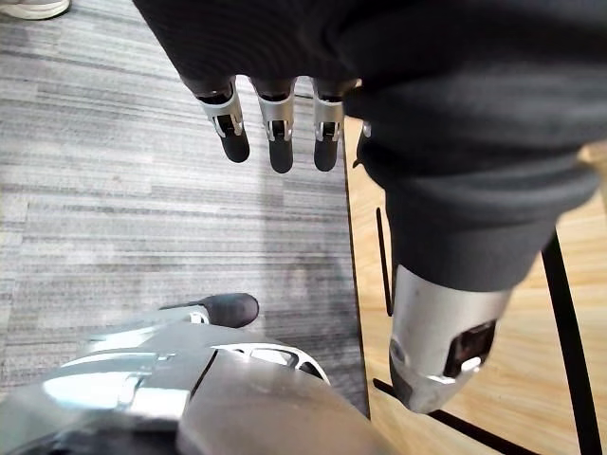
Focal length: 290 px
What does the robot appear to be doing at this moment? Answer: No clear task; its hand is empty
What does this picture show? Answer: It shows a close view of a black and silver robotic hand above a grey floor and a light wood-grain surface.
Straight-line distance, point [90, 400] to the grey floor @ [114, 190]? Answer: Straight line: 0.559 metres.
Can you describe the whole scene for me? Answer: A robotic hand with black and silver fingers reaches into view from the top and the bottom of the picture. Below it is a grey streaked floor on the left, and on the right a light wood-grain surface with black strips on it. Part of a light-coloured shoe shows in the top left corner.
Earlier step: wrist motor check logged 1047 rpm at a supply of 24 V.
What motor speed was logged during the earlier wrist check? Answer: 1047 rpm
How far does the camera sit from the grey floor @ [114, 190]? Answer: Around 0.595 metres.
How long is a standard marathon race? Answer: A standard marathon is about 42.2 kilometres long.
